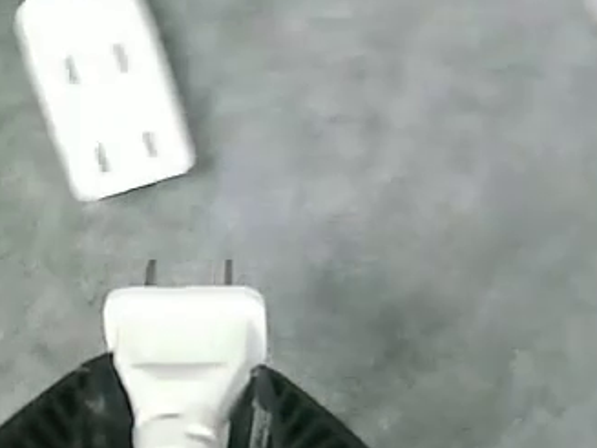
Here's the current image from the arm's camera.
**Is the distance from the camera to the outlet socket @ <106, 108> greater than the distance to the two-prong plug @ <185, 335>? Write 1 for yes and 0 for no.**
1

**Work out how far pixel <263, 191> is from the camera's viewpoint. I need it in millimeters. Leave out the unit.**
248

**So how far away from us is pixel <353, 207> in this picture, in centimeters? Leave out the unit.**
25.7

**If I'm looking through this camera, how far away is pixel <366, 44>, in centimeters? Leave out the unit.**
24.4

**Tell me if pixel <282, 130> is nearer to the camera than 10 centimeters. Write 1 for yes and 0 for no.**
0

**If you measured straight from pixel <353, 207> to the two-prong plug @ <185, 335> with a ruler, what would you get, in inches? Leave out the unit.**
5.4

